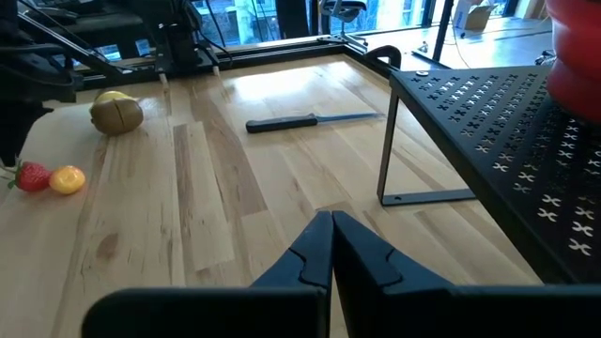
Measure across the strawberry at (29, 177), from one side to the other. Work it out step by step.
True size ≈ 3.0 cm
Edges: (27, 190), (33, 164)
Apparent size = √((33 − 27)² + (190 − 164)²) = 27 px
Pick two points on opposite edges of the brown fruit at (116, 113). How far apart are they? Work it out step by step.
True size ≈ 4.8 cm
Edges: (114, 100), (120, 133)
Apparent size = √((120 − 114)² + (133 − 100)²) = 34 px
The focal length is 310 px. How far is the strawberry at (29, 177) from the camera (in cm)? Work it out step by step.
Distance = focal length × true size ÷ apparent size = 310 × 3.0 ÷ 27 = 34.4 cm
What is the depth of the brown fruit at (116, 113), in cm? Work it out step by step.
Distance = focal length × true size ÷ apparent size = 310 × 4.8 ÷ 34 = 43.8 cm
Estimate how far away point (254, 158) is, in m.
0.396
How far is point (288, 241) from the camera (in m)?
0.283
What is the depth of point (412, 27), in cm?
373.6
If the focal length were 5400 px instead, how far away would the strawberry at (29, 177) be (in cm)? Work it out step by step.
Distance = focal length × true size ÷ apparent size = 5400 × 3.0 ÷ 27 = 600.0 cm
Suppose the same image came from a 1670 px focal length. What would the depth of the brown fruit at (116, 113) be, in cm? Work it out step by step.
Distance = focal length × true size ÷ apparent size = 1670 × 4.8 ÷ 34 = 235.8 cm
